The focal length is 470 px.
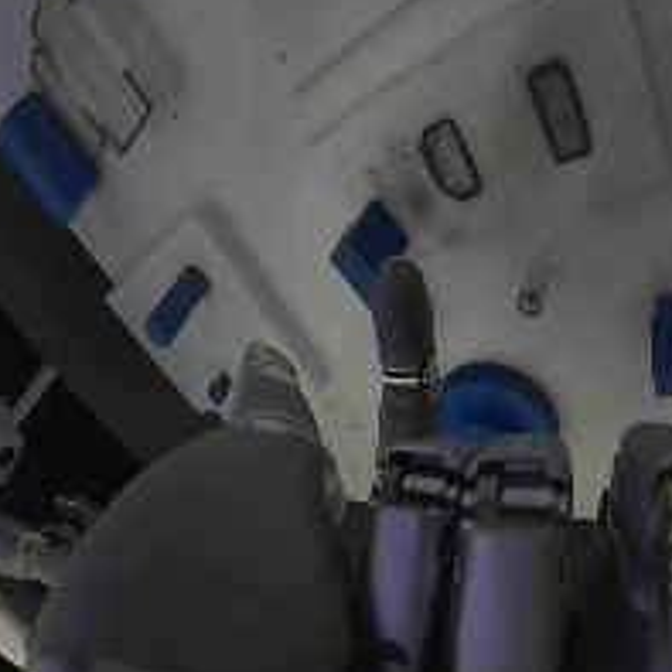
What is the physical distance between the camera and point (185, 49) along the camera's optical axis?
172 millimetres

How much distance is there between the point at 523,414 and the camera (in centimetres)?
18.9

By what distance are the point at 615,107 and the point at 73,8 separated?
0.630ft

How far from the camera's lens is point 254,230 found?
219 millimetres

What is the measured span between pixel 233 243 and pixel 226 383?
0.311ft

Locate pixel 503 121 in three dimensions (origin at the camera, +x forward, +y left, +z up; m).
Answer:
(0.127, -0.048, 0.051)

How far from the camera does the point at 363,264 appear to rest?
6.06 inches

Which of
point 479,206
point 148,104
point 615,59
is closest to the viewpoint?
point 615,59

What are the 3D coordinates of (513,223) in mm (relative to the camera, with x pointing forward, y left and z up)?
(146, -58, 30)

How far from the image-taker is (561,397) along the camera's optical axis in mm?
188

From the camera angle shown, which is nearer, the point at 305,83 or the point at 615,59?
the point at 615,59

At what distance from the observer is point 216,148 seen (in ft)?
0.649

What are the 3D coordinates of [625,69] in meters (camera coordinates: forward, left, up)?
(0.101, -0.074, 0.056)

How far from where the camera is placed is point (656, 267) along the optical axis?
13.4cm

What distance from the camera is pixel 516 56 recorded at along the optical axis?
0.374 ft

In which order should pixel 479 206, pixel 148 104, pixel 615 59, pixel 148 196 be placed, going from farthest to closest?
pixel 148 196
pixel 148 104
pixel 479 206
pixel 615 59

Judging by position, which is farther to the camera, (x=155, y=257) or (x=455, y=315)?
(x=155, y=257)

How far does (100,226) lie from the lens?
0.919ft

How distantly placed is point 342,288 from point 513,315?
0.077 m

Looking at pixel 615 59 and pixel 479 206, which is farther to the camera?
pixel 479 206

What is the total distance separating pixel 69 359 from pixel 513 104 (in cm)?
53.6

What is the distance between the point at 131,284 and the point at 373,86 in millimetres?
195

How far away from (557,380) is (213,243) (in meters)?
0.164
